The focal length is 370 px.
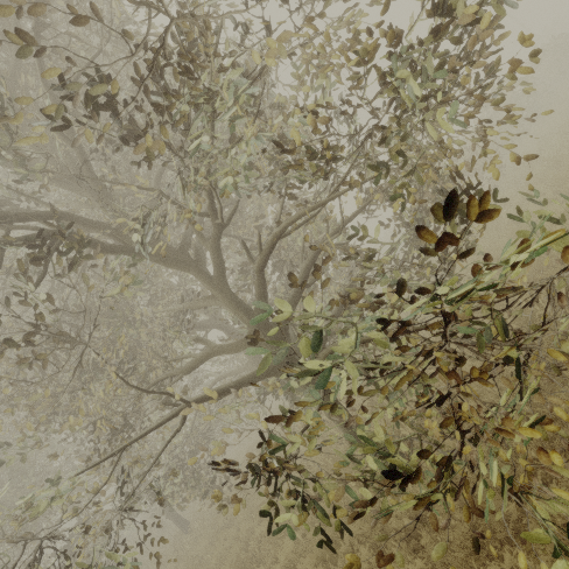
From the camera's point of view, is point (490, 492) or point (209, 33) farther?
point (209, 33)

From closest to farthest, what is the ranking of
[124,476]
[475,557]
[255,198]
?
1. [475,557]
2. [124,476]
3. [255,198]

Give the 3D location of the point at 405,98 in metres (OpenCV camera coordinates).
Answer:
(1.03, -1.58, 3.14)

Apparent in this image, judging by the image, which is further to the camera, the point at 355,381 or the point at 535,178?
the point at 535,178

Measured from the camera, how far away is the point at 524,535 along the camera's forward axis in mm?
1729

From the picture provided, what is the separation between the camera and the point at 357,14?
2.87 metres

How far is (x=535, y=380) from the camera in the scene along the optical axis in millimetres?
2170

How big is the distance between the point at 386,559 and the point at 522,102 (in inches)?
1006

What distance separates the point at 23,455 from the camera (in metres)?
6.61

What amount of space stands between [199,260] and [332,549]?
497 cm

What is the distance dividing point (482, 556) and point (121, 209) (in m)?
6.44

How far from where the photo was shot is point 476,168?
17641 mm

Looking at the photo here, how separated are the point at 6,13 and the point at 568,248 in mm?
3642

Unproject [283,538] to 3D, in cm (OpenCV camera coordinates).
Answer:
(0, 549, 800)

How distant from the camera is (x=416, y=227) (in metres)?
1.77

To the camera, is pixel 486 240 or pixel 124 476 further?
pixel 486 240

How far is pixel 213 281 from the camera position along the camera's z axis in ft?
20.5

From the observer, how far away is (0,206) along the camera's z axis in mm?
6379

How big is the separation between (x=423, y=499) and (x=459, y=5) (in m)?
3.49

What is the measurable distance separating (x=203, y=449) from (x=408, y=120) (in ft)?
13.8

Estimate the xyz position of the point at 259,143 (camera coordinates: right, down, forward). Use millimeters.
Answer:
(-200, -1160, 3119)

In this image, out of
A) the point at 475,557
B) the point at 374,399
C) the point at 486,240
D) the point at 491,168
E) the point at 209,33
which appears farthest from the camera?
the point at 486,240

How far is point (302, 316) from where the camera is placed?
2233mm
